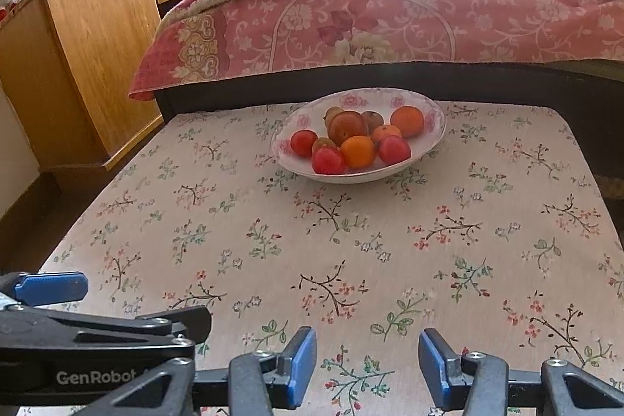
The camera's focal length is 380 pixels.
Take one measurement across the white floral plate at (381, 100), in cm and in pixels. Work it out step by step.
Physical span ≈ 17.8 cm
Opposite edges: (270, 150), (445, 121)
Span in pixels = sqrt((445 - 270)^2 + (150 - 121)^2) = 177 px
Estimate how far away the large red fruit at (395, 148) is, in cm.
35.6
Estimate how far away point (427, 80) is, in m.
0.440
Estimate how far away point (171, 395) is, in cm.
6.9
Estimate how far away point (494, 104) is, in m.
0.426
